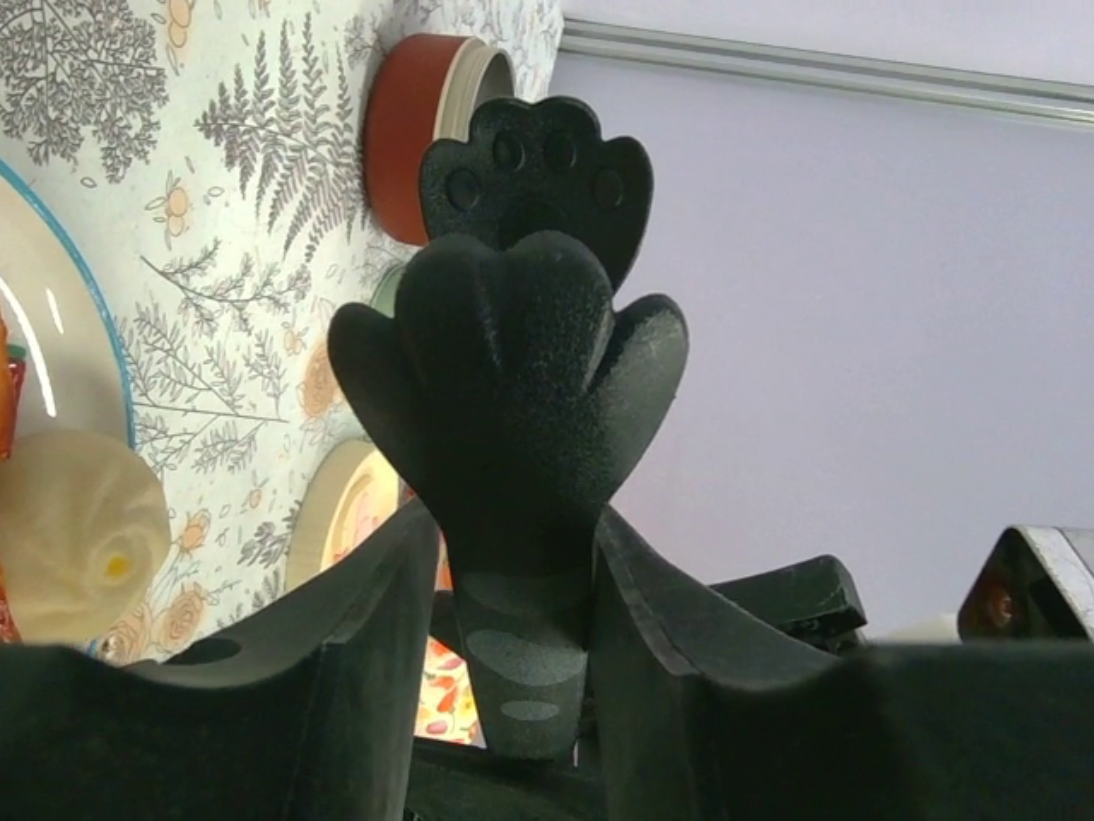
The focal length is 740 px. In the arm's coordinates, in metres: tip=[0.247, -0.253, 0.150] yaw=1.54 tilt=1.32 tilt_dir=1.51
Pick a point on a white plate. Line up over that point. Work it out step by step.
White plate: at (55, 312)
Where the gripper would land: (17, 398)
Error right in the image ≈ 0.029 m
Error up in the image ≈ -0.003 m
Image right, in the arm's axes = (cos(yaw), sin(yaw)) = (cos(1.54), sin(1.54)) = (0.031, 1.000)
Image up, in the arm's axes = (-sin(yaw), cos(yaw)) = (-1.000, 0.031)
Move = error right · image right + error up · image up = 0.029 · (0.031, 1.000) + (-0.003) · (-1.000, 0.031) = (0.004, 0.029) m
New position = tip + move = (0.247, -0.253) + (0.004, 0.029) = (0.251, -0.224) m
Distance to move = √(0.004² + 0.029²) = 0.029 m
Lined up before moving (within 0.02 m)? 0.029 ≥ 0.02, so no
